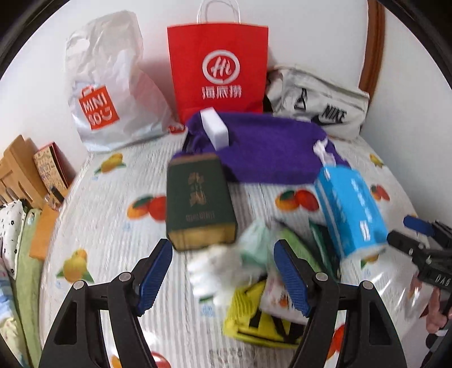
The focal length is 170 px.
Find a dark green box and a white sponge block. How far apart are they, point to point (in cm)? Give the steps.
Dark green box: at (197, 201), depth ≈ 19.7 cm
White sponge block: at (214, 129), depth ≈ 31.3 cm
Offset across the image ≈ 13.4 cm
Depth offset = 31.3 − 19.7 = 11.6 cm
Straight-line distance = √(offset across the image² + depth offset²) = √(13.4² + 11.6²) = 17.7 cm
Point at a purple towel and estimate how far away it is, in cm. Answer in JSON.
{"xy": [268, 147], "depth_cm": 36.7}
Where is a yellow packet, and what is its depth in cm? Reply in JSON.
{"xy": [254, 320], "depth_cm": 14.4}
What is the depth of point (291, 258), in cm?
8.8
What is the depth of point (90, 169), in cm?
32.7
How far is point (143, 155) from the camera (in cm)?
35.1
